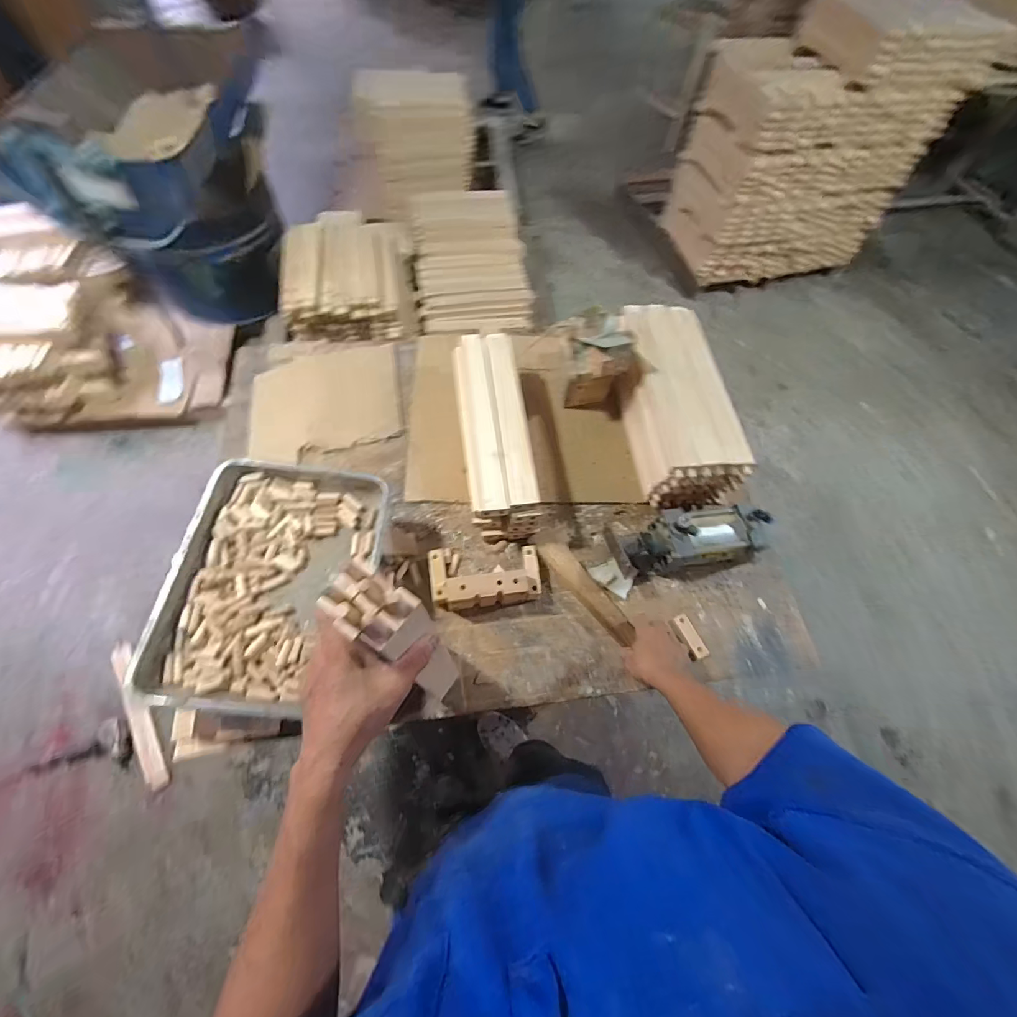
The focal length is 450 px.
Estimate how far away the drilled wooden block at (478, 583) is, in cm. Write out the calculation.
Edge pixels: (429, 581), (540, 576)
Actual size ≈ 20.6 cm
Size in the image = √((540 - 429)² + (581 - 576)²) = 111 px
Distance = focal length · actual size / size in the image = 450 · 20.6 / 111 = 83.5 cm
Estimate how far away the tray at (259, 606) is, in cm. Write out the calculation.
Edge pixels: (319, 468), (206, 711)
Actual size ≈ 42.2 cm
Size in the image = √((319 - 206)² + (711 - 468)²) = 268 px
Distance = focal length · actual size / size in the image = 450 · 42.2 / 268 = 70.9 cm
